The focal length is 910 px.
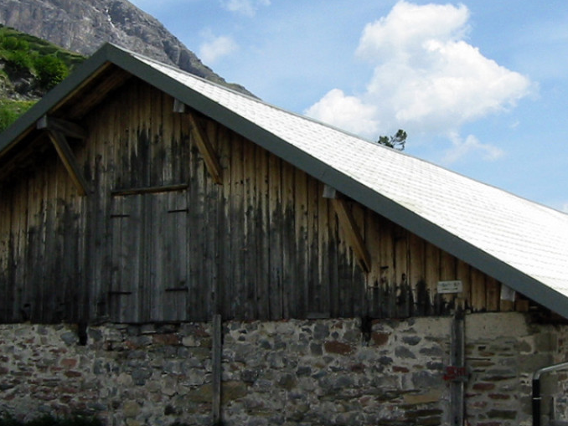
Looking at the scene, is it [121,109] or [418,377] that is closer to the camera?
[418,377]

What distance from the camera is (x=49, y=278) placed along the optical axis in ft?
52.1

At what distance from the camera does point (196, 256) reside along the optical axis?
1448 centimetres

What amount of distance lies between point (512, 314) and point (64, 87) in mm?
7716

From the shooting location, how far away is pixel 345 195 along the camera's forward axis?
12.5 meters

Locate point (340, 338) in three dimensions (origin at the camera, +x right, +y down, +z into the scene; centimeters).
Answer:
(81, 178, 1290)

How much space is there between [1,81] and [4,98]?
9.13ft

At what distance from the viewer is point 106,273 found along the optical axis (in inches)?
604

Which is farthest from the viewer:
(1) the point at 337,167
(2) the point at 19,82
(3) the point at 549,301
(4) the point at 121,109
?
(2) the point at 19,82

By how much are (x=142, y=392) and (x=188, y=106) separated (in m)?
4.61

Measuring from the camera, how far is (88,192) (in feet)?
51.2

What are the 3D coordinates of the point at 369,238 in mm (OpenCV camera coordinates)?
(1210, 369, 12850)

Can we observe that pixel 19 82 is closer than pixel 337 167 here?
No

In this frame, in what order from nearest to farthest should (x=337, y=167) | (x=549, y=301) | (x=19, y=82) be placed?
(x=549, y=301) → (x=337, y=167) → (x=19, y=82)

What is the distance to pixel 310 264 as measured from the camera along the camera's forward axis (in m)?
13.3

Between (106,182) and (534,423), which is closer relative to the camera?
(534,423)

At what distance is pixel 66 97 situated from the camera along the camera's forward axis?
1477cm

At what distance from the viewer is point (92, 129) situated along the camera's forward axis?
51.5ft

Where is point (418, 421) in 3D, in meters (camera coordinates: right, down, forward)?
(1.80, 2.79, 12.10)

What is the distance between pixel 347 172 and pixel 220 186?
8.81 ft

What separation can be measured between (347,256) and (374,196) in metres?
1.43

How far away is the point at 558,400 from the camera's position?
11572 mm

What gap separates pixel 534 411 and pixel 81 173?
8.57 metres
